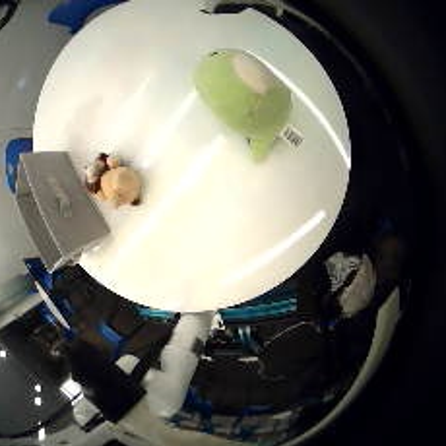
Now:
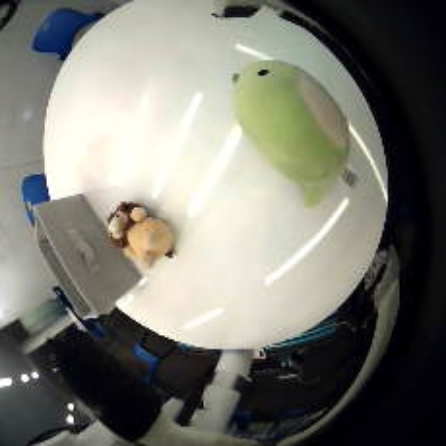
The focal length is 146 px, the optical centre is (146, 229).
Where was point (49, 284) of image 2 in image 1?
[20, 256]
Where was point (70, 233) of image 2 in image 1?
[50, 181]
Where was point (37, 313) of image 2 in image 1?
[6, 289]
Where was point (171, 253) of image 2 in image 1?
[138, 201]
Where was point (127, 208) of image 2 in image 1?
[103, 156]
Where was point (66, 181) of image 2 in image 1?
[54, 137]
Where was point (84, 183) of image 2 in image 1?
[69, 140]
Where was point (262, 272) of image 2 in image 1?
[216, 221]
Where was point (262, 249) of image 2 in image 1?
[215, 198]
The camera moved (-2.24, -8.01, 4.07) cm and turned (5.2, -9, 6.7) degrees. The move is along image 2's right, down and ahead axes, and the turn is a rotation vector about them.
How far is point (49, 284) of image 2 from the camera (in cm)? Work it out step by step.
Same point in image 1: (20, 256)
Lens distortion: too large to triangulate
Estimated depth ≈ 327.6 cm
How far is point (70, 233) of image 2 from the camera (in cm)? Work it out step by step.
Same point in image 1: (50, 181)
Lens distortion: too large to triangulate
Estimated depth ≈ 34.3 cm
